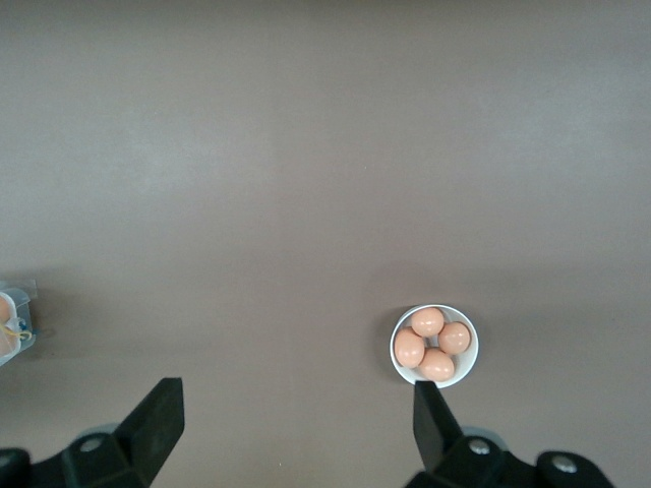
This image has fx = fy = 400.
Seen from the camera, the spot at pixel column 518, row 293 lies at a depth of fifty-six centimetres.
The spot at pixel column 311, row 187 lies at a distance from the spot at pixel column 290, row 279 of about thirteen centimetres.
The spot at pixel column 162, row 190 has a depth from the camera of fifty-six centimetres.
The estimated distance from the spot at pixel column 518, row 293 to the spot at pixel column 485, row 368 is twelve centimetres.
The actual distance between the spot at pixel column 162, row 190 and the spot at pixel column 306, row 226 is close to twenty-one centimetres.
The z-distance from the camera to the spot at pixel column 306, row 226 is fifty-six centimetres.
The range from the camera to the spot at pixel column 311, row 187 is fifty-five centimetres.
